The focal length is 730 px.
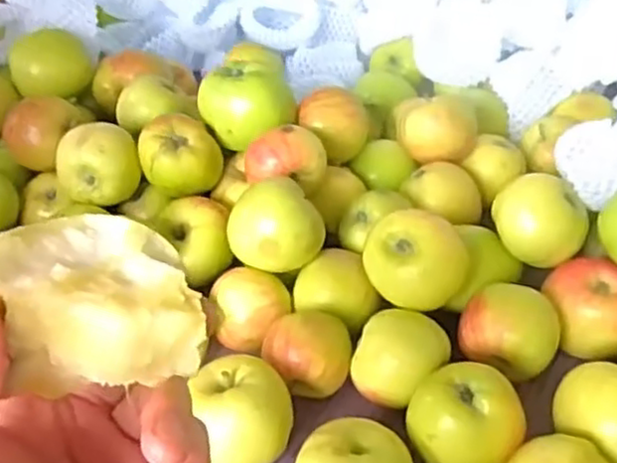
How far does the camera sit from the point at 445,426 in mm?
396

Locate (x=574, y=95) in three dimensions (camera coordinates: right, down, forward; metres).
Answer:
(0.234, -0.119, 0.638)

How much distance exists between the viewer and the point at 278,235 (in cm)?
47.0

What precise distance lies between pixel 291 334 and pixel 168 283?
24.4cm

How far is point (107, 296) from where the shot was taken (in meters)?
0.205

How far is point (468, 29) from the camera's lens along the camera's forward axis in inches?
26.57

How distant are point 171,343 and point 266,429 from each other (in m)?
0.212

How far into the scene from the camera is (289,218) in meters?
0.471

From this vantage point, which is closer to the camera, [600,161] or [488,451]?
[488,451]

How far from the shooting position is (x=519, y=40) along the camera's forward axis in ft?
2.171

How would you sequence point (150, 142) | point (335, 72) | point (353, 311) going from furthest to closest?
point (335, 72), point (150, 142), point (353, 311)

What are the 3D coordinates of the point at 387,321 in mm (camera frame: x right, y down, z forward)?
(50, 56, 455)

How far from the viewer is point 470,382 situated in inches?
15.93

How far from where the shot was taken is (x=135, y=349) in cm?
20.9

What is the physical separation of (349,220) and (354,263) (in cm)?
4.0

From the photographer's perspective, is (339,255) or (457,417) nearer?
(457,417)

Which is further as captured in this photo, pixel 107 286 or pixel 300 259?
pixel 300 259

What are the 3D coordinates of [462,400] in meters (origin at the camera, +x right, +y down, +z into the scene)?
(0.084, 0.093, 0.399)

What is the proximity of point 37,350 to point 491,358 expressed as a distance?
1.047 feet

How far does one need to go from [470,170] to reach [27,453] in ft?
1.404

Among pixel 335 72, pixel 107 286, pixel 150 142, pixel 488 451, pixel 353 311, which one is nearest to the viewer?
pixel 107 286

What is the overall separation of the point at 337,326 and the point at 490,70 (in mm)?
319

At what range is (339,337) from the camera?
462mm
